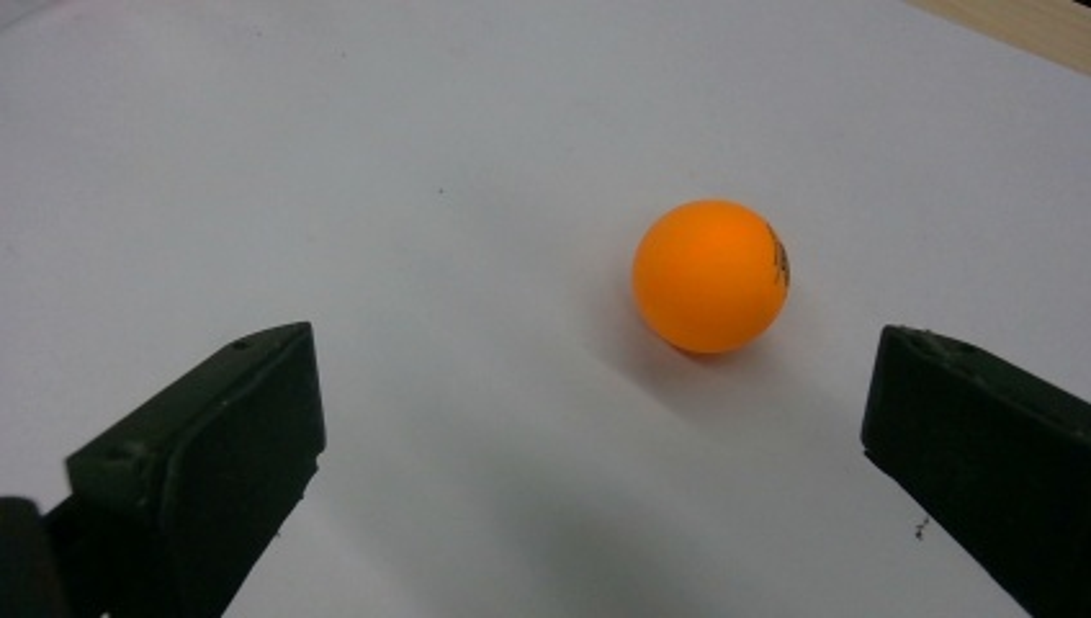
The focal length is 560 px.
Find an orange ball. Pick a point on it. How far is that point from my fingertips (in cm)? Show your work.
Where the fingertips would meet: pixel (588, 340), depth ≈ 11.2 cm
Orange ball: pixel (711, 263), depth ≈ 13.1 cm
Forward = object depth - fingertip depth = 13.1 - 11.2 = 1.9 cm
Right of the fingertips ≈ 3.0 cm
Down from the fingertips ≈ -1.7 cm
Straight-line distance = √(forward² + right² + down²) = √(1.9² + 3.0² + (-1.7)²) = 3.9 cm
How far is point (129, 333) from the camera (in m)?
0.161
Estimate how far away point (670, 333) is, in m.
0.146
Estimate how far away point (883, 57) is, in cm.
21.9
